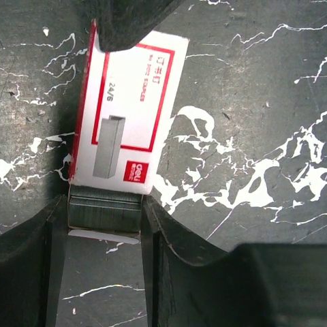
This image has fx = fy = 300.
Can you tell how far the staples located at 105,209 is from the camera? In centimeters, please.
13.6 cm
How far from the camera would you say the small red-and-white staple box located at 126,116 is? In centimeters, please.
12.2 cm
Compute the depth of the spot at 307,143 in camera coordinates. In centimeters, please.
16.8 cm
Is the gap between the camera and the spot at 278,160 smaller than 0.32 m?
yes
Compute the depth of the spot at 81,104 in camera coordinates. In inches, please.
4.6 in
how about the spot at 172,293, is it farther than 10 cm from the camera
no
